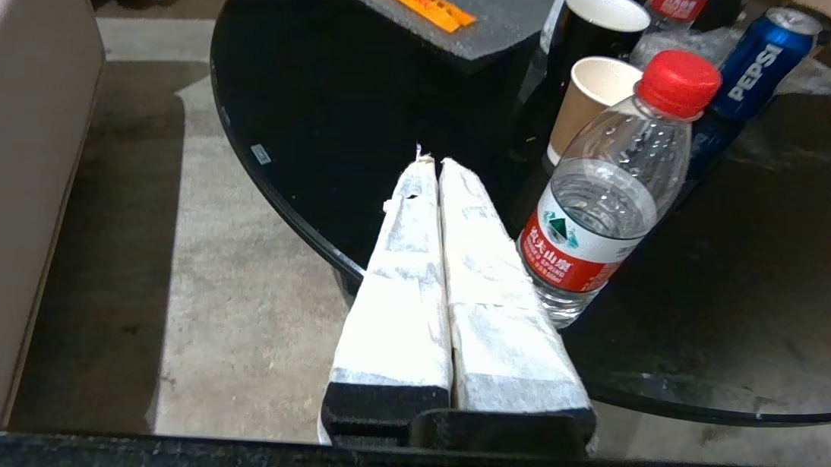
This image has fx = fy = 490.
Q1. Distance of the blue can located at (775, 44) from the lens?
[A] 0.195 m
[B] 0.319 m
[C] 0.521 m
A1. [C] 0.521 m

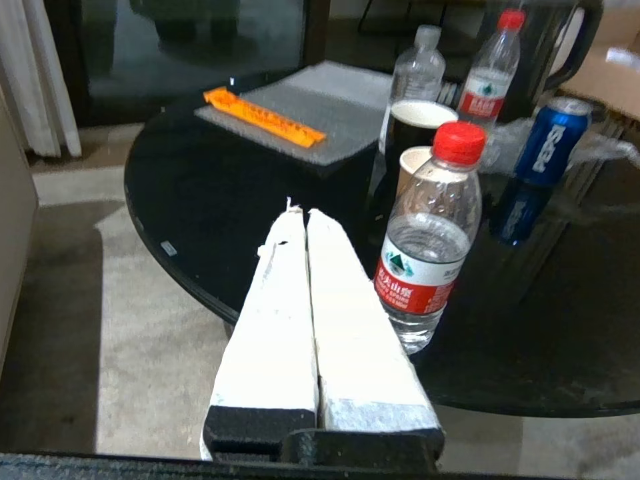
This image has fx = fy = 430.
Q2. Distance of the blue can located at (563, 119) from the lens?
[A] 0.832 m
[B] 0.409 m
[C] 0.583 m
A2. [C] 0.583 m

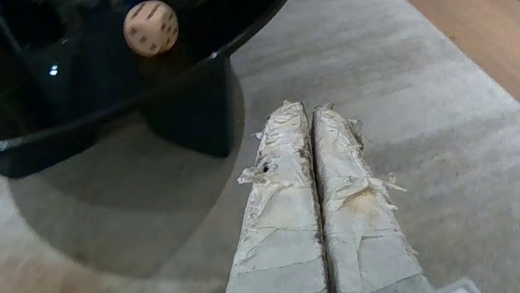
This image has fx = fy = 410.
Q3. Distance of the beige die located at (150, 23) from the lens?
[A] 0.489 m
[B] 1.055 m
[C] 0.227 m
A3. [A] 0.489 m

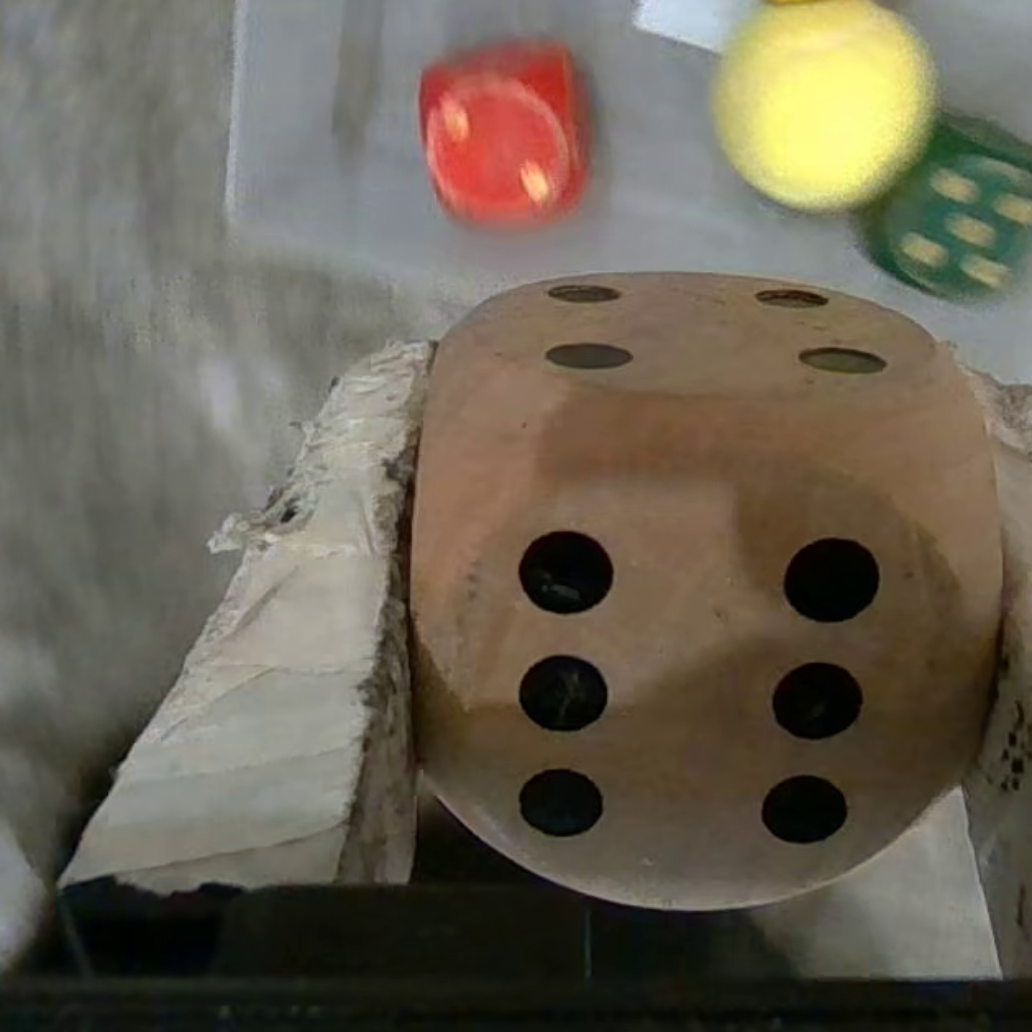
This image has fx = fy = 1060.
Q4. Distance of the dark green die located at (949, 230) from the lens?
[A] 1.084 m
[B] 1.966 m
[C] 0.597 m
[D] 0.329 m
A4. [D] 0.329 m

